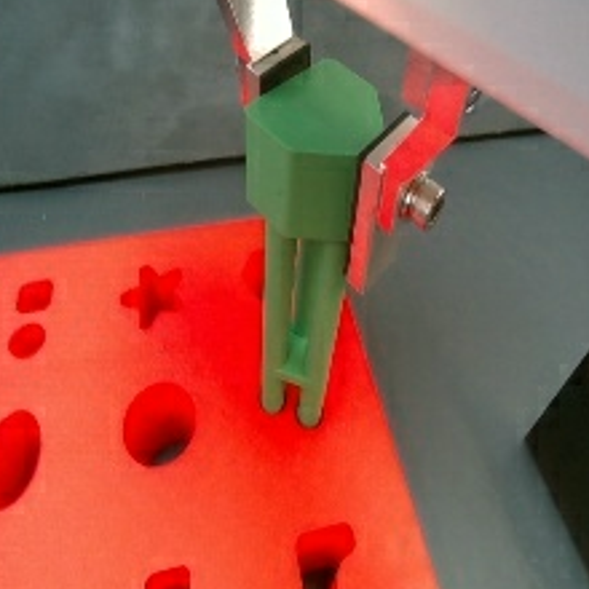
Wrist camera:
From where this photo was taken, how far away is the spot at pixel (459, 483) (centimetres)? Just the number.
25.3
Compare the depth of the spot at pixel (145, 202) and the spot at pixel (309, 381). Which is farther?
spot at pixel (145, 202)
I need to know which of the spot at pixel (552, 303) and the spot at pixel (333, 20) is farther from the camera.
spot at pixel (333, 20)
